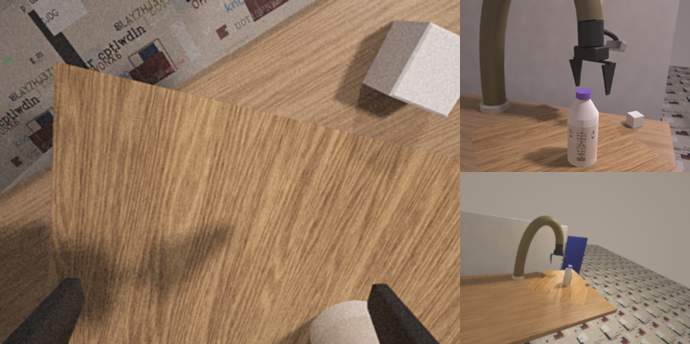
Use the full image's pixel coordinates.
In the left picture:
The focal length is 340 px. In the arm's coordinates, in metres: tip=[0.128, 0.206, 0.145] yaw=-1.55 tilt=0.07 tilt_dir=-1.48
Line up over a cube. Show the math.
Cube: at (423, 65)
Where the gripper would land: (218, 182)
Offset right in the picture ≈ 0.091 m
Offset up in the picture ≈ 0.073 m
Picture right, in the arm's axes = (cos(yaw), sin(yaw)) = (cos(-1.55), sin(-1.55)) = (0.021, -1.000)
Picture up, in the arm's axes = (-sin(yaw), cos(yaw)) = (1.000, 0.021)
Move = offset right × picture right + offset up × picture up = 0.091 × (0.021, -1.000) + 0.073 × (1.000, 0.021) = (0.075, -0.089) m
New position = tip + move = (0.128, 0.206) + (0.075, -0.089) = (0.203, 0.117) m
Length of the move = √(0.075² + (-0.089)²) = 0.116 m
Already lined up (within 0.02 m)? 0.116 ≥ 0.02, so no
